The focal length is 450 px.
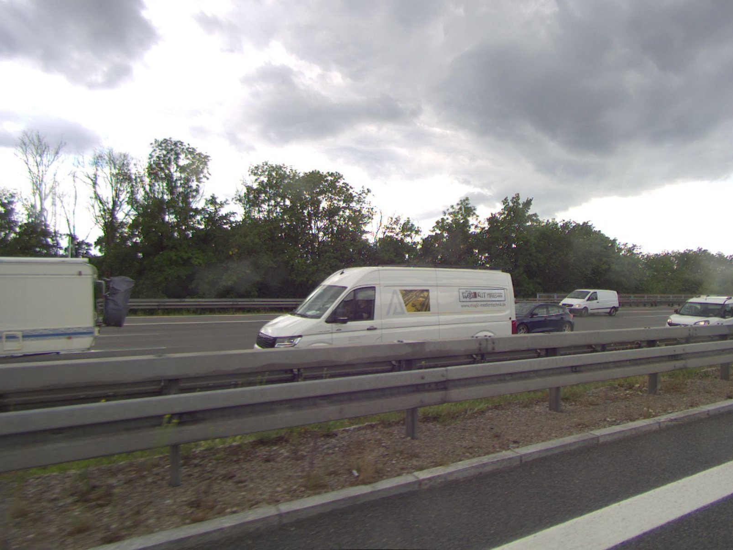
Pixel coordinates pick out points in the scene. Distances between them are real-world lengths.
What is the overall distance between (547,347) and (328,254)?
4932cm

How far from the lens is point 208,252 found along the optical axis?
4809 centimetres

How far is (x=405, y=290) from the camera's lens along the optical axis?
10459mm

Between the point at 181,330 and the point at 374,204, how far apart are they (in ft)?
157

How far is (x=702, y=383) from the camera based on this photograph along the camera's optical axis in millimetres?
6149

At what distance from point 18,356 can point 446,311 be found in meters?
10.0

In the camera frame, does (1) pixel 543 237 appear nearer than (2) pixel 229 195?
Yes

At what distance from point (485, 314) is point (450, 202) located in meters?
47.5

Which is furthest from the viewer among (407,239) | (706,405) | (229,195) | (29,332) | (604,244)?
(407,239)

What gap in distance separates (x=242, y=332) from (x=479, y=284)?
10143 mm

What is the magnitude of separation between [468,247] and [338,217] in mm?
19386

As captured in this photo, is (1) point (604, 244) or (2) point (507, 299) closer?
(2) point (507, 299)

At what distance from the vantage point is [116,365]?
1102cm

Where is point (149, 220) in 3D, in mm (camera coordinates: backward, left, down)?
(-48125, 22603, -5496)

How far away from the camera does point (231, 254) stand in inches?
2323

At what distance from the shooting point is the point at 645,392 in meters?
5.88

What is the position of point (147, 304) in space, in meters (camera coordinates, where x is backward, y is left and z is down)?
(-12.22, 5.80, 0.74)

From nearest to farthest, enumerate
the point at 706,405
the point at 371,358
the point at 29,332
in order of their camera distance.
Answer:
1. the point at 371,358
2. the point at 706,405
3. the point at 29,332

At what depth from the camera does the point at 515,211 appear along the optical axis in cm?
4988

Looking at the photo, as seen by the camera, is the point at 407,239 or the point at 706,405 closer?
the point at 706,405

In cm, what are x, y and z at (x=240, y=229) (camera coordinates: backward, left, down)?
(-5640, 1550, -535)

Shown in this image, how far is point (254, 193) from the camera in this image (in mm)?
56318

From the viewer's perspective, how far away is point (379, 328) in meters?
10.0
